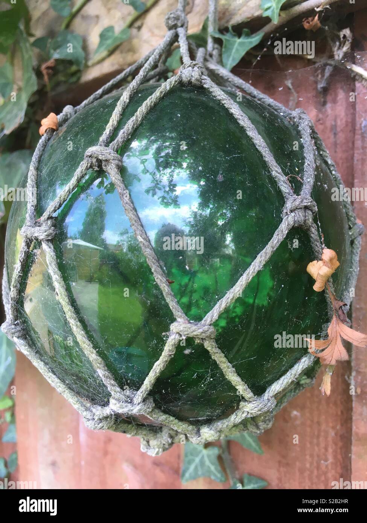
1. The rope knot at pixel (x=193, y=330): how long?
0.7 inches.
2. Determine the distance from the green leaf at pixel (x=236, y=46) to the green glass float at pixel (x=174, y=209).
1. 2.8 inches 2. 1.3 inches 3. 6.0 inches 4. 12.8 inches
3. 6.0 inches
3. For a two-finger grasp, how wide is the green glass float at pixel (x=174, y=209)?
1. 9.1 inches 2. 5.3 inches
2. 5.3 inches
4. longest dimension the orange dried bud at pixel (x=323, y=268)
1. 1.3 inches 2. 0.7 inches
2. 0.7 inches
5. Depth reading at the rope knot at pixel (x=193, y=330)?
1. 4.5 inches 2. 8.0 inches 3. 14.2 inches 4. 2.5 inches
2. 8.0 inches
